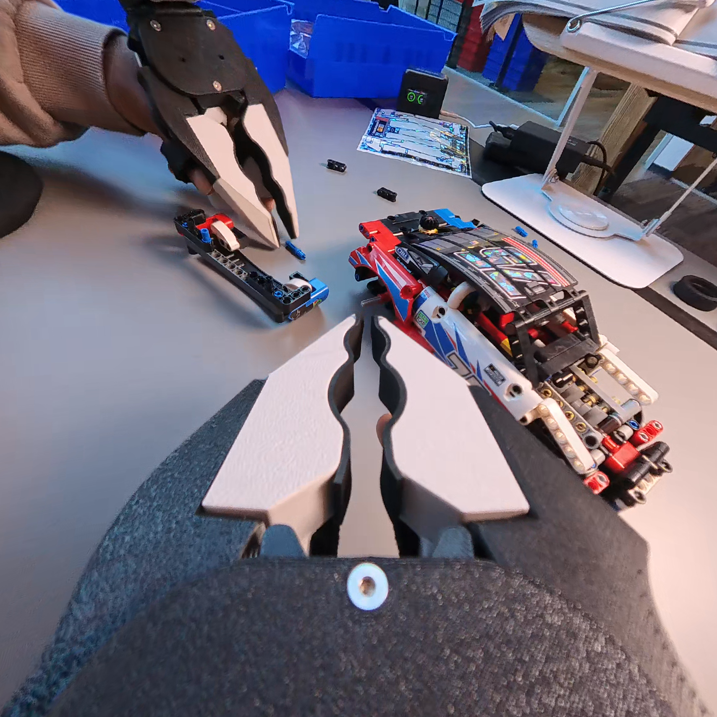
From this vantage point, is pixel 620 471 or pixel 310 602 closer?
pixel 310 602

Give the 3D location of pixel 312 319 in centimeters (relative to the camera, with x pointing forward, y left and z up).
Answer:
(25.0, 3.3, 3.0)

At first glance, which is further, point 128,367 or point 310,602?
point 128,367

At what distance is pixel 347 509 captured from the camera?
0.172 metres

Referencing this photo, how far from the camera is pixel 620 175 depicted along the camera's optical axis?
5.265 feet

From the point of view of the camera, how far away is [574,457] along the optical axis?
0.171 metres

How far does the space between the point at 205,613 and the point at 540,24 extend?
50.6 centimetres

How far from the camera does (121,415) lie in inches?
7.36

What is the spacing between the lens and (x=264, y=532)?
0.063 m

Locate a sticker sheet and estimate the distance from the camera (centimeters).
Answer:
(416, 147), 48.0 centimeters

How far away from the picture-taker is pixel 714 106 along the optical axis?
0.267 metres

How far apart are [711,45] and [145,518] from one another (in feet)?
1.491

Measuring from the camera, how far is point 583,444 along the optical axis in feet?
0.565

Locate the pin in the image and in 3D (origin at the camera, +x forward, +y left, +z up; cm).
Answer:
(294, 249), at (28.9, 5.3, 9.4)

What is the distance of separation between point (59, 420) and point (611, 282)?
461 millimetres

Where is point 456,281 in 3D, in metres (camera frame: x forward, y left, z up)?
(0.210, -0.062, 0.049)

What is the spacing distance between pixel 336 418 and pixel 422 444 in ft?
0.072

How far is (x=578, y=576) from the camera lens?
5.4 centimetres

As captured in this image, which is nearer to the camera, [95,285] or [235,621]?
[235,621]
